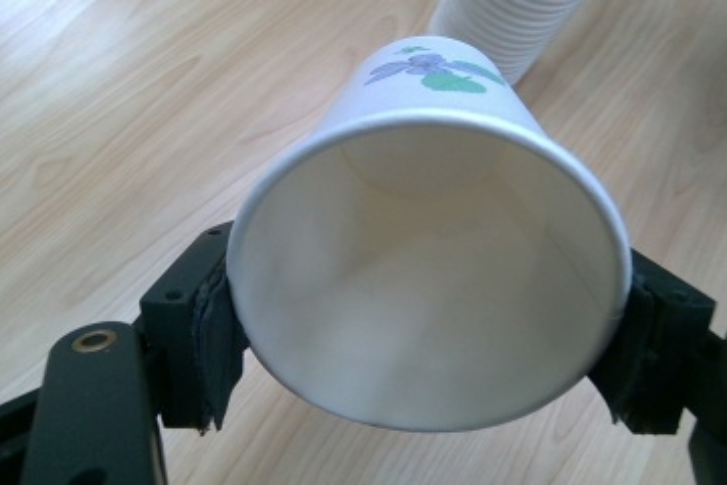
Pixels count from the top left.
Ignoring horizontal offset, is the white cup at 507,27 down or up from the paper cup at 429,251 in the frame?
up
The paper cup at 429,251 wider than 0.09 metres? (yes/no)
No
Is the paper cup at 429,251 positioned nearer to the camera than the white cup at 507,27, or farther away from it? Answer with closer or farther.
closer
